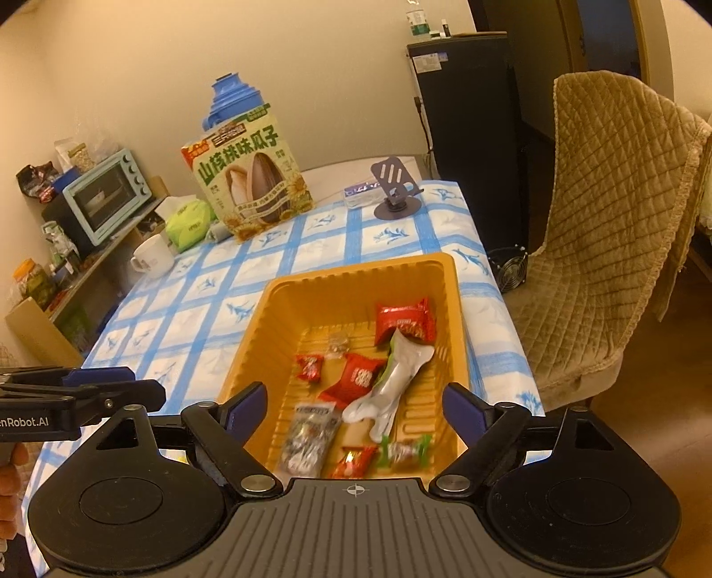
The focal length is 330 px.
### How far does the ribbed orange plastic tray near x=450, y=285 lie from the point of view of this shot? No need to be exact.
About 305 mm.

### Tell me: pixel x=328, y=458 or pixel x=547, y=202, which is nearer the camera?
Pixel x=328, y=458.

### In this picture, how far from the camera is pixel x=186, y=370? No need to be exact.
About 427 mm.

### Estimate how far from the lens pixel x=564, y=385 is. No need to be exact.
About 616 mm.

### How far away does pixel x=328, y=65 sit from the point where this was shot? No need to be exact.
About 989 mm.

